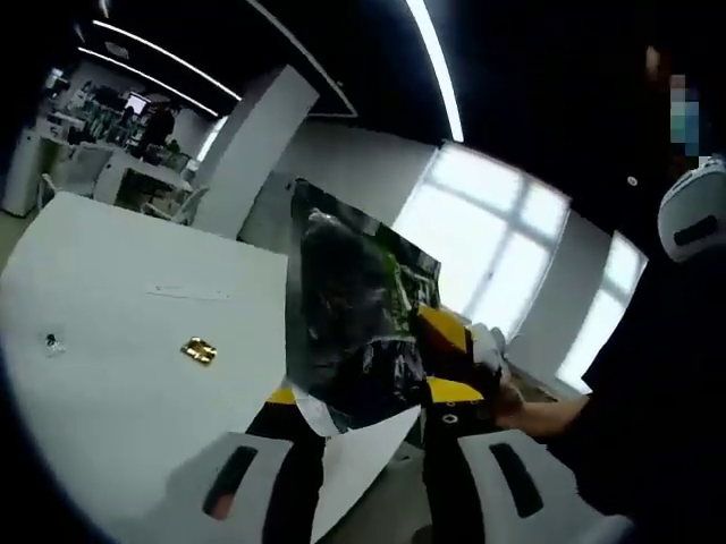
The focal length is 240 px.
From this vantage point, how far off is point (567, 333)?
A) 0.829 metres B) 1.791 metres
B
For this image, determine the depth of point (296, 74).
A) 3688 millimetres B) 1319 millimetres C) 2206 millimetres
C
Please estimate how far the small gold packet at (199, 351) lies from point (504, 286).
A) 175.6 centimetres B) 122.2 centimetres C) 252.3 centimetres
C
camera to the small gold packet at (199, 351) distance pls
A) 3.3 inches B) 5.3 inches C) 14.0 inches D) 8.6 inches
C
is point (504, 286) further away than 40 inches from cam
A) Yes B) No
A
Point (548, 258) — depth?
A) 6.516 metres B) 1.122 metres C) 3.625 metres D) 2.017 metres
D
